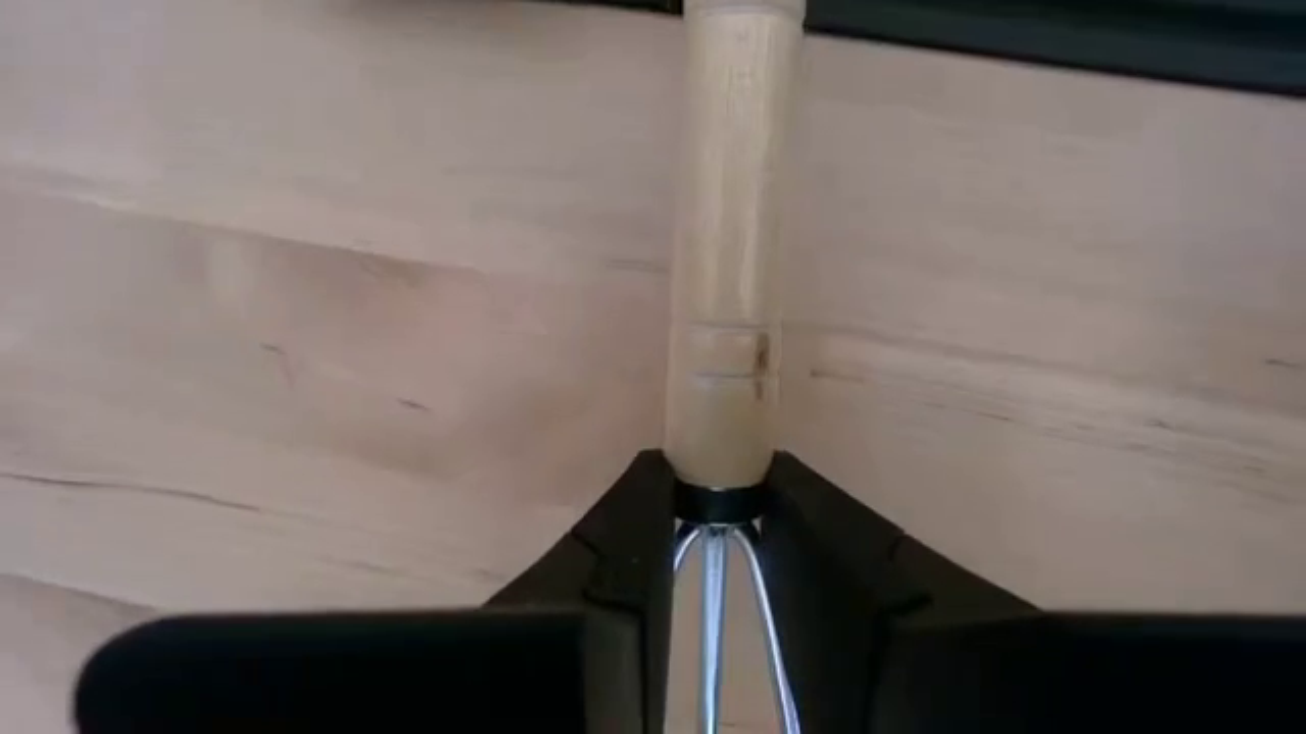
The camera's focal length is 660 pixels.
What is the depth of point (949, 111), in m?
0.13
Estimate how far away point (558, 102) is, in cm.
13.9
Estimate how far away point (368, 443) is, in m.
0.15
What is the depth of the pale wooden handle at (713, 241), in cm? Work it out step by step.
Actual size ≈ 1.4 cm
Edge pixels: (676, 240), (773, 245)
Size in pixels = sqrt((773 - 676)^2 + (245 - 240)^2) = 97 px
Depth = focal length * actual size / size in pixels = 660 * 1.4 / 97 = 9.5 cm
